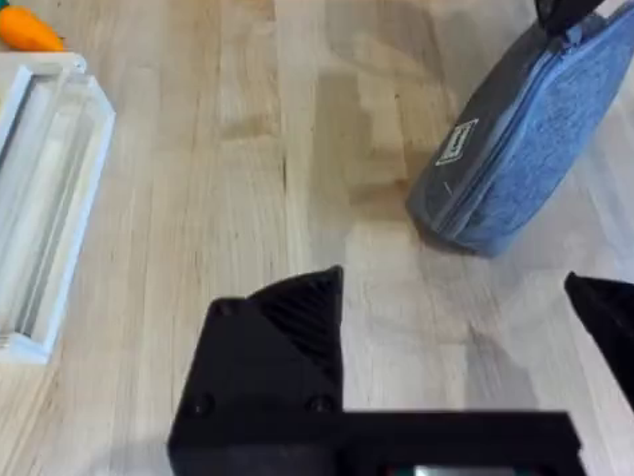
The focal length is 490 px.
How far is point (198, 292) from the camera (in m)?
0.313
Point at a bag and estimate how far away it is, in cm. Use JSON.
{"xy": [533, 134], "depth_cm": 27.4}
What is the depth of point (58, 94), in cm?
32.0
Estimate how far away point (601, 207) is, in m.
0.354
